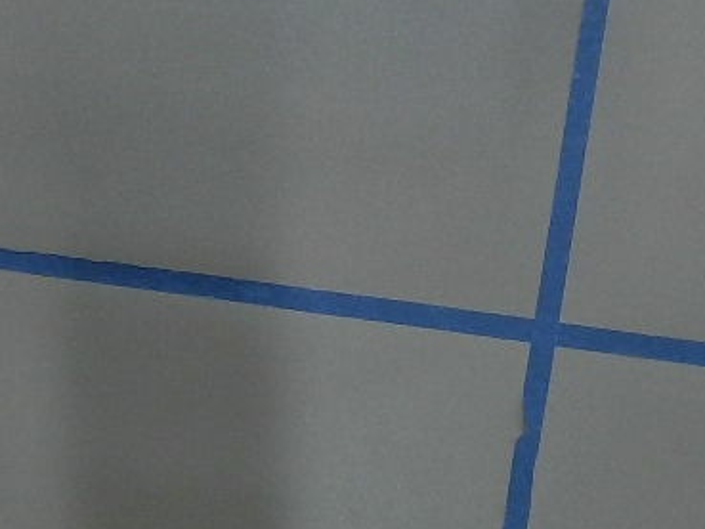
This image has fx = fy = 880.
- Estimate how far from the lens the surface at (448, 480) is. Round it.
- About 37 cm
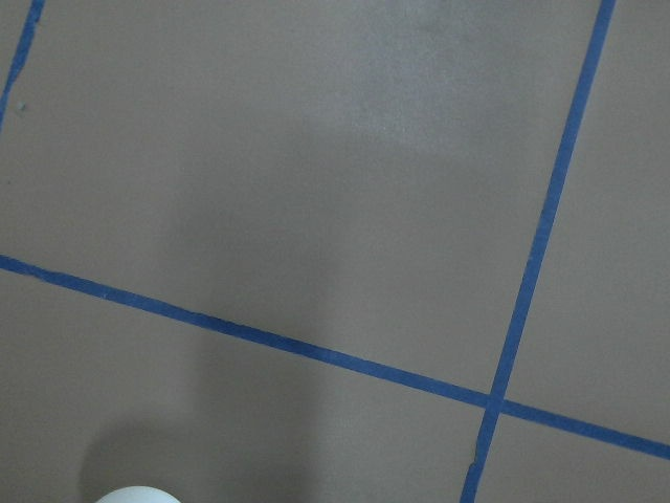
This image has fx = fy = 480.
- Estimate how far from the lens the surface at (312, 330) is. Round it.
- About 35 cm
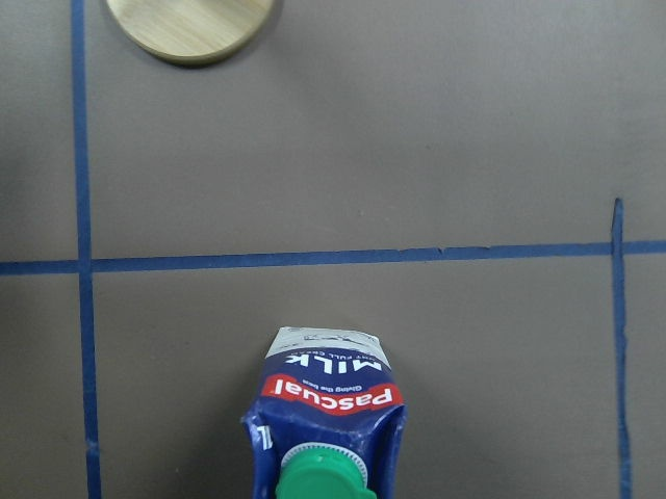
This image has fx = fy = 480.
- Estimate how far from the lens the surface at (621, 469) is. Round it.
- About 37 cm
